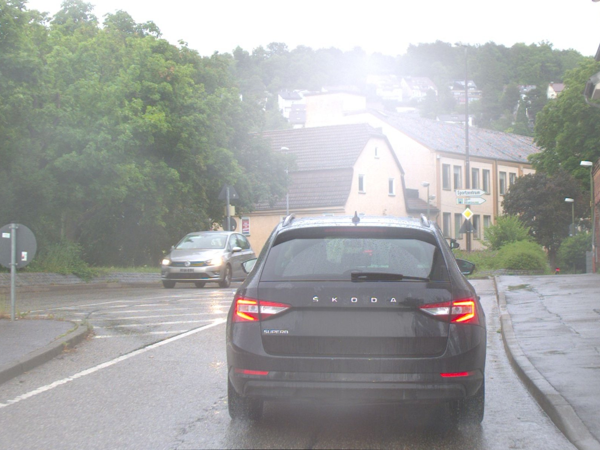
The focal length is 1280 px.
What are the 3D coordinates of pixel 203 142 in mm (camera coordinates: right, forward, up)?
(-3307, 44158, 2825)

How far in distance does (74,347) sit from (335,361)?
6.41 meters

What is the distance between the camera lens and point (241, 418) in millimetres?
7903

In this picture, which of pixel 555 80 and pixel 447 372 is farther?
pixel 555 80

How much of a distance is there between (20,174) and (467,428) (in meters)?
23.7

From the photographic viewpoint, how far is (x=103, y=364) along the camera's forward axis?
40.7 ft

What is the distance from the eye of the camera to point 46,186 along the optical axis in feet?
102

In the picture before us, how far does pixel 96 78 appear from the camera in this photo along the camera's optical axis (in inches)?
1622

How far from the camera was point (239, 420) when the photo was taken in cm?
775

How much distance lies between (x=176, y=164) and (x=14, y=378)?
30.2 m

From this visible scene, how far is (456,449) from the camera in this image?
7.73 metres

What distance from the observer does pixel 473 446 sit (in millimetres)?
8071

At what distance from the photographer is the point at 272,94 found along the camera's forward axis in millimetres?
65210

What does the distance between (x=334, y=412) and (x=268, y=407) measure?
410 millimetres

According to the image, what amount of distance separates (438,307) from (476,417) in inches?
28.1

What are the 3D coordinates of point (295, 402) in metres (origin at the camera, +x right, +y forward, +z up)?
(-0.03, 7.76, -1.07)

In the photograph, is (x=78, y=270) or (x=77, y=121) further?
(x=77, y=121)

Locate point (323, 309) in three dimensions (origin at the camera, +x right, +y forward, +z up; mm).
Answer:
(144, 7742, -509)

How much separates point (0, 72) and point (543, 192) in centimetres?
5003

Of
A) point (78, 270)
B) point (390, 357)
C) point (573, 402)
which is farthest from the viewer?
point (78, 270)

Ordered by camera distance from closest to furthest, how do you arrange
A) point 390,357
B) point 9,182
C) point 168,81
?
point 390,357
point 9,182
point 168,81

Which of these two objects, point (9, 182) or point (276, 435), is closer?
point (276, 435)

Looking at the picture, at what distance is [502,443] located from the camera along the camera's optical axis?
7.92 m
